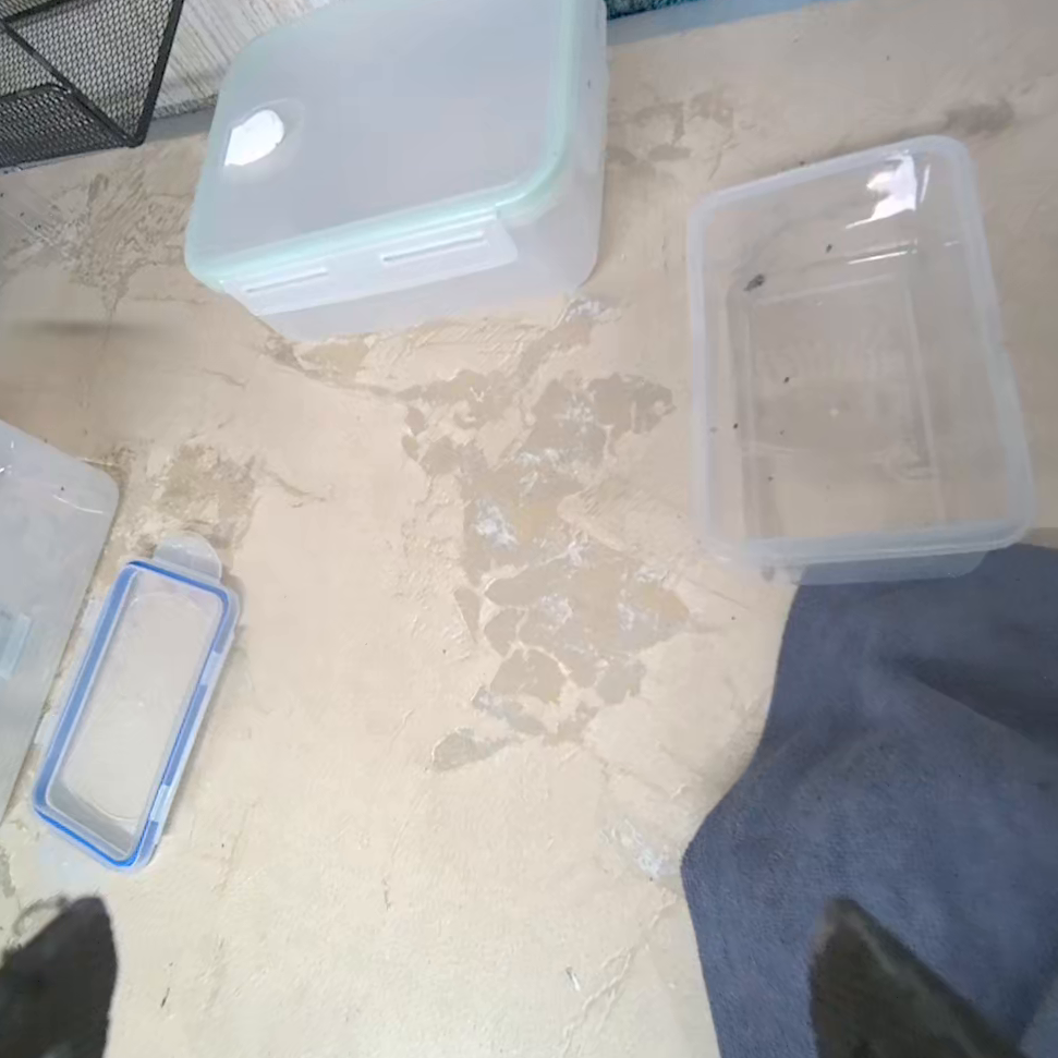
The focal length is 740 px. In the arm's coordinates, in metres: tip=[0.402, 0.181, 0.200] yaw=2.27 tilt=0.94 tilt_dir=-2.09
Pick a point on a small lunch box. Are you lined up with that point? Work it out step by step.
Small lunch box: at (855, 363)
Going straight down, the gripper lands at: (683, 904)
Gap right in the picture ~ 0.080 m
Gap up in the picture ~ 0.174 m
Picture right, in the arm's axes = (cos(yaw), sin(yaw)) = (cos(2.27), sin(2.27)) = (-0.644, 0.765)
Picture up, in the arm's axes = (-sin(yaw), cos(yaw)) = (-0.765, -0.644)
Move = gap right * picture right + gap up * picture up = 0.080 * (-0.644, 0.765) + 0.174 * (-0.765, -0.644) = (-0.185, -0.051) m
Target = tip + move = (0.402, 0.181) + (-0.185, -0.051) = (0.217, 0.130) m
Distance to move = sqrt((-0.185)**2 + (-0.051)**2) = 0.192 m
Lined up (within 0.02 m)? 0.192 >= 0.02, so no
